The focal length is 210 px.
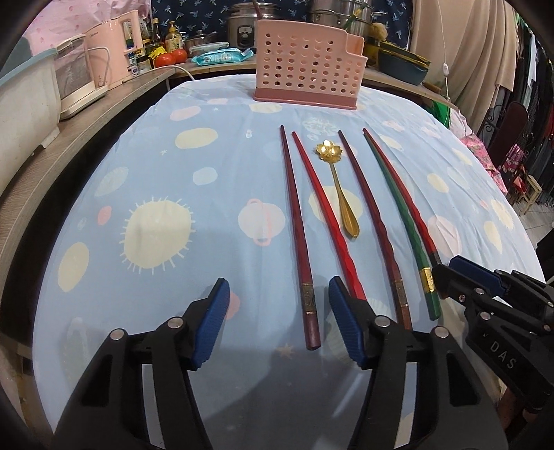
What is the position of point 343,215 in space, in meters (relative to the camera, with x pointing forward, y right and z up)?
(0.162, 0.052, 0.007)

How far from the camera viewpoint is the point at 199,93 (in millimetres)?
332

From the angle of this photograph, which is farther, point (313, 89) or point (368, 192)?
point (313, 89)

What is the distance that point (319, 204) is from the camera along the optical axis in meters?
0.169

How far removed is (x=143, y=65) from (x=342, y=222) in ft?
3.053

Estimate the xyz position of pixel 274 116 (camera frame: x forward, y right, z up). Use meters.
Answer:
(0.264, -0.005, 0.147)

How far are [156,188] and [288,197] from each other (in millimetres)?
120

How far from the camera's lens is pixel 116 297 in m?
0.108

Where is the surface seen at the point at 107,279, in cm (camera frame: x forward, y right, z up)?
(11.5, -12.5, -4.0)

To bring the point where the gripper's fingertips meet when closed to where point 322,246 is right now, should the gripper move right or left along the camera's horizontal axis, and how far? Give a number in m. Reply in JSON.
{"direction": "right", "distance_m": 0.031}

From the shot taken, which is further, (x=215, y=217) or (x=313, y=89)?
(x=313, y=89)

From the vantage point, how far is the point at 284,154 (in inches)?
8.22

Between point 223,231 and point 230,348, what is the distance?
0.080 metres

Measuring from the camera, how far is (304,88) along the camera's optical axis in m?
0.296

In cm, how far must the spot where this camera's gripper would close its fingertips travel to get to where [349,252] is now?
5.4

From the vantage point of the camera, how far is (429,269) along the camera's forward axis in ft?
0.425

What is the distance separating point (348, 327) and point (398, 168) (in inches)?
7.91

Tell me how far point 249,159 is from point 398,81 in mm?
781

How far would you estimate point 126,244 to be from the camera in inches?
5.26

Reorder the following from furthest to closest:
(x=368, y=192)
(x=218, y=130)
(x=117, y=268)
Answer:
1. (x=218, y=130)
2. (x=368, y=192)
3. (x=117, y=268)

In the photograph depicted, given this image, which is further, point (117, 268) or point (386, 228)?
point (386, 228)

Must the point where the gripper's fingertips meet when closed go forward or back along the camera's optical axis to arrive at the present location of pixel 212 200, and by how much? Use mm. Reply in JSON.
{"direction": "forward", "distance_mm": 35}

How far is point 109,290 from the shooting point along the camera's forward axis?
0.110 meters

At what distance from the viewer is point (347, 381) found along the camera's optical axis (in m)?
0.090

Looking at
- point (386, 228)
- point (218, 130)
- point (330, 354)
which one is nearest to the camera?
point (330, 354)

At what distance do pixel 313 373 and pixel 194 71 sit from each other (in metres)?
0.730

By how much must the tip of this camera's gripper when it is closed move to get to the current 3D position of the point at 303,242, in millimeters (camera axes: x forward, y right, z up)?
(14, 18, 22)
